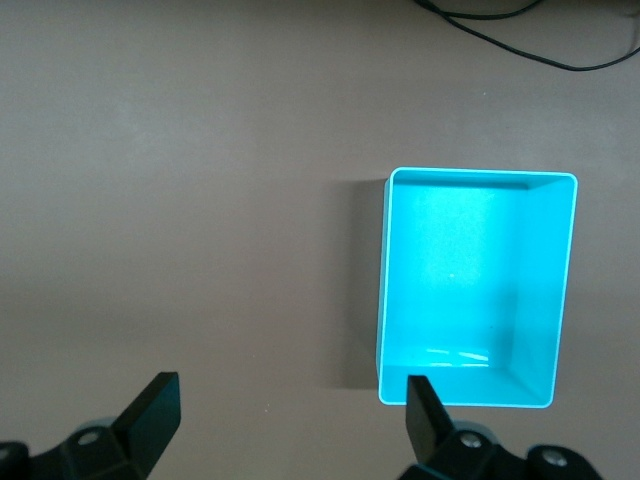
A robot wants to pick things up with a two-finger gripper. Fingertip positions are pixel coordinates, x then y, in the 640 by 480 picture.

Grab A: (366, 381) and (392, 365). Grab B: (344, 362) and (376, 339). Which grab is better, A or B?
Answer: A

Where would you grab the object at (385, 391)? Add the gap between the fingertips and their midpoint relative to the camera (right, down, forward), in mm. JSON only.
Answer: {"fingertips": [[365, 370], [401, 402]], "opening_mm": 73, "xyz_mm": [89, 211, 562]}

